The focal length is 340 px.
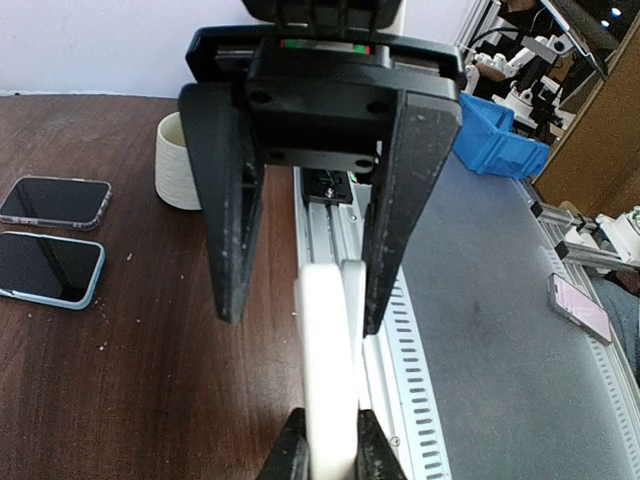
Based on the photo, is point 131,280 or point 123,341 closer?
point 123,341

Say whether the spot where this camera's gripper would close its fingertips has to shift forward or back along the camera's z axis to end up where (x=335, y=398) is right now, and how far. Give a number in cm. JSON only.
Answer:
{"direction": "back", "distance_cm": 2.0}

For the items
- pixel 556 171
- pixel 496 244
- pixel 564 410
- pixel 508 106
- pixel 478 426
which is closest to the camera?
pixel 478 426

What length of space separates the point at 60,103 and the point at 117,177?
0.950ft

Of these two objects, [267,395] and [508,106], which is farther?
[508,106]

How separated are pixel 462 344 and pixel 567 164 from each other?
114.30 inches

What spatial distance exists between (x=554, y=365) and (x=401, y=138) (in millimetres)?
440

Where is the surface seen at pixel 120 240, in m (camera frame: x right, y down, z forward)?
(-0.226, -0.011, 0.317)

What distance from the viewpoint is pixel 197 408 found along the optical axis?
240mm

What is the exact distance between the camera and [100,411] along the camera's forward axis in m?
0.209

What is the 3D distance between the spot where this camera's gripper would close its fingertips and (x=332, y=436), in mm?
26

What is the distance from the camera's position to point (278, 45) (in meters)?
0.099

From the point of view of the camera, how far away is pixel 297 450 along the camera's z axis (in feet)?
0.229

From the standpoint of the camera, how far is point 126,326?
0.264 m

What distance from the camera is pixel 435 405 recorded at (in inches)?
11.69

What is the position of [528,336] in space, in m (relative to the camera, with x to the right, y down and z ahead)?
(0.270, 0.116, 0.390)

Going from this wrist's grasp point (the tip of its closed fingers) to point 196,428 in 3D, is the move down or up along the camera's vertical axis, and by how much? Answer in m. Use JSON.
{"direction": "down", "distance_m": 0.090}

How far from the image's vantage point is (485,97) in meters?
1.092

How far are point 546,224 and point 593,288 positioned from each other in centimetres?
16.9

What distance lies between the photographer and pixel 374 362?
1.025ft

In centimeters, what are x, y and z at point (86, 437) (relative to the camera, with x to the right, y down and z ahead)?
(-19.3, 14.9, 19.1)

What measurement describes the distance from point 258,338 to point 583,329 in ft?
1.646

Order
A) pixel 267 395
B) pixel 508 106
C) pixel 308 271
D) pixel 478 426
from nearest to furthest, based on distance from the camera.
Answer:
pixel 308 271
pixel 267 395
pixel 478 426
pixel 508 106

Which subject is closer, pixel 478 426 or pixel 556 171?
pixel 478 426

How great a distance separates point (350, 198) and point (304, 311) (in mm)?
382

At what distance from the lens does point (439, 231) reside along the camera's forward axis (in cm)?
47.6

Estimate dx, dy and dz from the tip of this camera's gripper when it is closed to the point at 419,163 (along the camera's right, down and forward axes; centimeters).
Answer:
(2.6, -7.9, 0.4)
